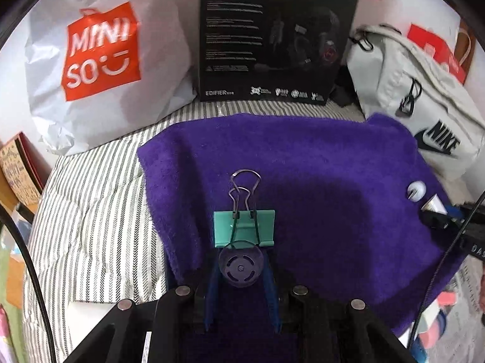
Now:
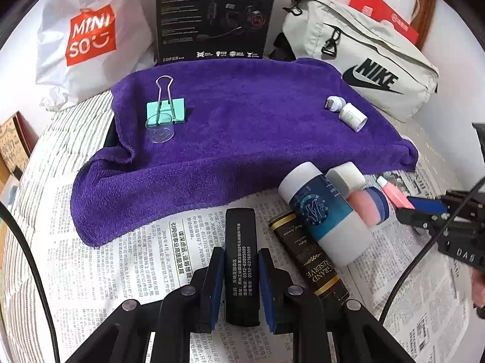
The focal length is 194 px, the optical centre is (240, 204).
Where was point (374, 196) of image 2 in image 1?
[437, 322]
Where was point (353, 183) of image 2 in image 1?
[429, 321]
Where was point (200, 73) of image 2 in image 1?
[272, 137]
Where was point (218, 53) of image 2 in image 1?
[278, 91]
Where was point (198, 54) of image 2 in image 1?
[252, 90]
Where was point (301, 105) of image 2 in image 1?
[387, 195]
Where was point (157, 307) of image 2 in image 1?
on the gripper
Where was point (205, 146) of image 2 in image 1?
hidden
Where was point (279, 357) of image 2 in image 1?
out of view
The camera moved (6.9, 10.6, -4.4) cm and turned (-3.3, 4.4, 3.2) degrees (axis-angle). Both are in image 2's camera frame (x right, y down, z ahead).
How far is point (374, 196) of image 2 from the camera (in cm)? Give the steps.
Same point in image 1: (437, 322)
Lens distortion: too large to triangulate
Depth ≈ 14.4 cm
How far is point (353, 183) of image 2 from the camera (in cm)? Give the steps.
Same point in image 1: (429, 321)
Lens distortion: too large to triangulate
Depth ≈ 14.1 cm
